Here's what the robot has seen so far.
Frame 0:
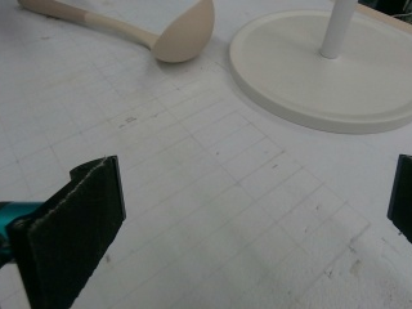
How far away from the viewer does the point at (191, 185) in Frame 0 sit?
19.7 cm

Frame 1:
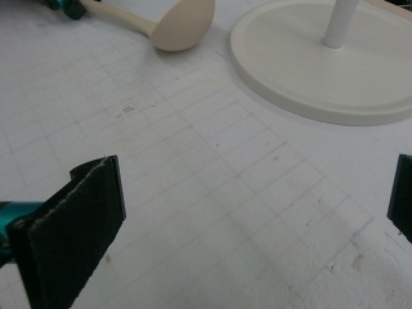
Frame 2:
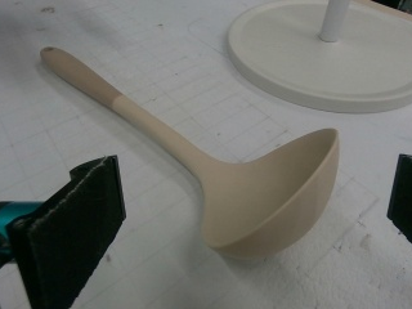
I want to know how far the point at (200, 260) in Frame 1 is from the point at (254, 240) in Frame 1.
3.4 cm

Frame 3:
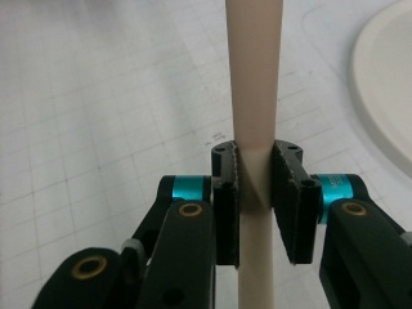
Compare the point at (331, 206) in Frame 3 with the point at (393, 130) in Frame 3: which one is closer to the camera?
the point at (331, 206) in Frame 3

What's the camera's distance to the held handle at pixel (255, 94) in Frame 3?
8.3 cm

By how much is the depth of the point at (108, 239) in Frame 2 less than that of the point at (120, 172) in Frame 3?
11.2 cm

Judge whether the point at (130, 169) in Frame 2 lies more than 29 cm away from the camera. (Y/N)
N

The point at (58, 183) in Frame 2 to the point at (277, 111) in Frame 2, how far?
16.6 cm

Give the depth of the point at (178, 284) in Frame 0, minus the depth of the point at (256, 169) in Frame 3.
6.0 cm

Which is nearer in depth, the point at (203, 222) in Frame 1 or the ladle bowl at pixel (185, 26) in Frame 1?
the point at (203, 222) in Frame 1

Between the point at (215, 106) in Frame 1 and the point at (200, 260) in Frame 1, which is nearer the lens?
the point at (200, 260) in Frame 1

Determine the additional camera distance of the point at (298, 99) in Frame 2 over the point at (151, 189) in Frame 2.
4.7 cm

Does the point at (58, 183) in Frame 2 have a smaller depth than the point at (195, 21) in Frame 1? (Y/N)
Y

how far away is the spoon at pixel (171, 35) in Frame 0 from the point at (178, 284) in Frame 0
21.0 cm

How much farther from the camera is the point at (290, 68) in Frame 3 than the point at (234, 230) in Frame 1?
5.4 cm

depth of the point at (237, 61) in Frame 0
27.6 cm

